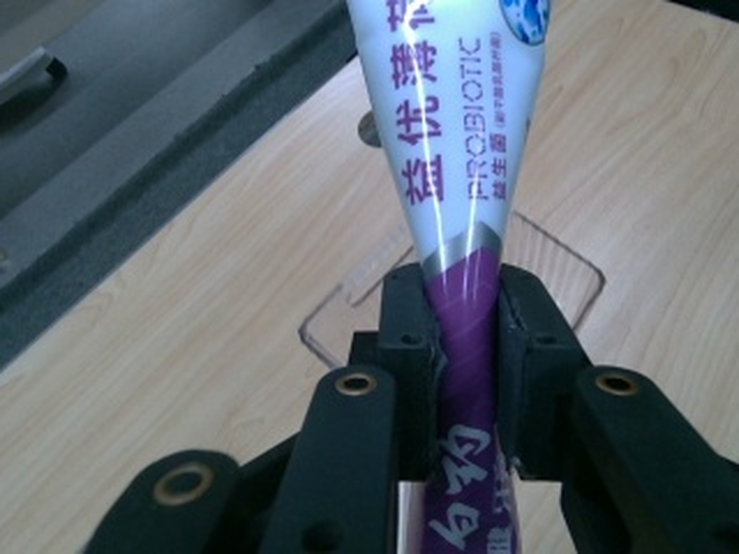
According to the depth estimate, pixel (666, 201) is 332 millimetres from the camera.
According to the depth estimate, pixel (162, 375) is 362 millimetres from the camera.
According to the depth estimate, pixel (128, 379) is 367 millimetres from the camera.
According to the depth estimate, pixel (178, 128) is 1404 millimetres from the camera.
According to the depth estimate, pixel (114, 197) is 1342 millimetres from the camera.
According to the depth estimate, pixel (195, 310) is 381 millimetres from the camera.
